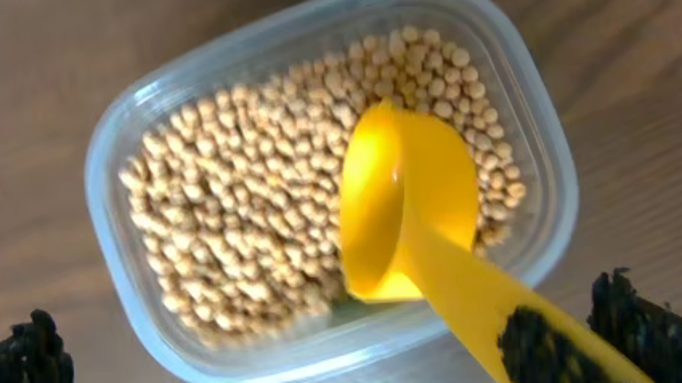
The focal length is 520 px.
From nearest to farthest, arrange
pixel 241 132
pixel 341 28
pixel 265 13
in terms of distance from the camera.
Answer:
pixel 341 28, pixel 241 132, pixel 265 13

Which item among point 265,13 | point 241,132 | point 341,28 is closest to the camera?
point 341,28

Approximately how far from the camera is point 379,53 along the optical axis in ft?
0.640

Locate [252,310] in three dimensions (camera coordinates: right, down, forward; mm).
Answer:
(-33, 44, 196)

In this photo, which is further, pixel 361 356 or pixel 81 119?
pixel 81 119

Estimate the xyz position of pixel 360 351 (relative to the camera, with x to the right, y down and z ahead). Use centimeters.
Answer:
(0.6, 5.5, 18.4)

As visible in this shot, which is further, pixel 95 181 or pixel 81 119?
pixel 81 119

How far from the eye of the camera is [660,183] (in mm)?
240

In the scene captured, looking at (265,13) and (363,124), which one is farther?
(265,13)

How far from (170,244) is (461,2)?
134mm

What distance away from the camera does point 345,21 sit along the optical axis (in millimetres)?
178

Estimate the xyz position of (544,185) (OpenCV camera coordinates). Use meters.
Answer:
(0.067, -0.002, 0.175)

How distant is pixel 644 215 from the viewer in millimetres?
241

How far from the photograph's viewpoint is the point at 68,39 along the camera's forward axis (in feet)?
0.837

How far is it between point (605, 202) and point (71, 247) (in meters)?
0.258

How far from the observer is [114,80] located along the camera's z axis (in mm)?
254

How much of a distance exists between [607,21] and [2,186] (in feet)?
1.008

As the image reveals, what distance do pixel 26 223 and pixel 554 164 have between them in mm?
248

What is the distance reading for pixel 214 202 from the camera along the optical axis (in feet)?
0.648

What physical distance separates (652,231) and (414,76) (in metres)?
0.134

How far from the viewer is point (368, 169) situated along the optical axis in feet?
0.594

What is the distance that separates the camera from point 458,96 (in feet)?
0.639

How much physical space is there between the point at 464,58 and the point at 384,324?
0.319 ft
